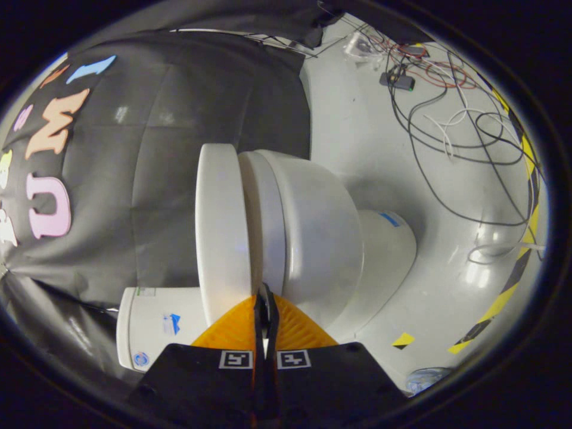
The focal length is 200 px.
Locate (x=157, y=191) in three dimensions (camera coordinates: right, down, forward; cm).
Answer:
(-42.3, -9.3, 54.5)

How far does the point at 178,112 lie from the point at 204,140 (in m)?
0.16

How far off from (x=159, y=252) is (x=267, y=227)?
64.8 centimetres

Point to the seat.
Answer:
[258, 221]

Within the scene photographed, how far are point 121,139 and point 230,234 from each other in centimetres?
67.0

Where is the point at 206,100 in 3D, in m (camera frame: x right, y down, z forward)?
(-0.266, -0.465, 0.535)

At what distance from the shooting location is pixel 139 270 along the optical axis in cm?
56.3

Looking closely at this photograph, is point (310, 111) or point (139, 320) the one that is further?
point (310, 111)

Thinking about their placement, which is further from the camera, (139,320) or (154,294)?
(154,294)

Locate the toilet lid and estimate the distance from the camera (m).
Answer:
[221,227], 0.128 m

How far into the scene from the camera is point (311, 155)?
0.78m

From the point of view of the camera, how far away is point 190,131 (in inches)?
21.42

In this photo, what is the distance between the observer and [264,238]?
141 millimetres

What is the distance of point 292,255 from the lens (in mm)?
142

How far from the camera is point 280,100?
664mm

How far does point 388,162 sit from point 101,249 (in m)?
1.00

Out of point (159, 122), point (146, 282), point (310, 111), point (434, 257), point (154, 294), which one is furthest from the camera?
point (310, 111)

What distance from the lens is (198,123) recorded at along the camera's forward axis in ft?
1.80

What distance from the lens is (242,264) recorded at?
12.7 cm
